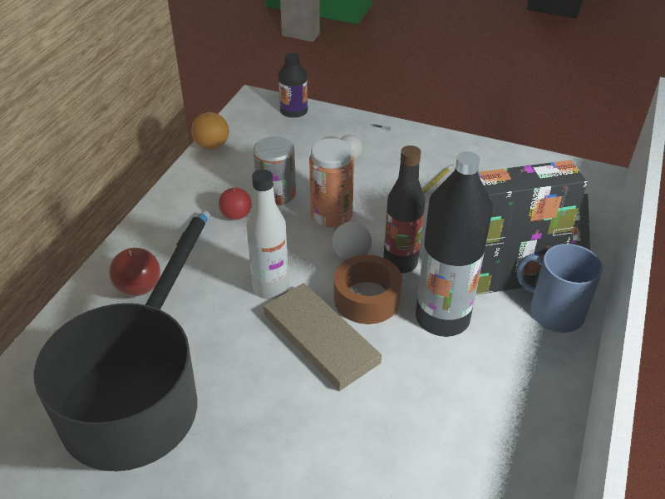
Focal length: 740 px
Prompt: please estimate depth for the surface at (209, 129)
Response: approx. 57.6in

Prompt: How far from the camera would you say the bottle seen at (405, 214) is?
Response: approx. 46.0in

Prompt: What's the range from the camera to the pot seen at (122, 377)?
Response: approx. 43.1in

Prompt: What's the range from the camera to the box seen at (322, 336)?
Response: approx. 44.5in

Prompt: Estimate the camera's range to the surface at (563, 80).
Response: approx. 117.6in

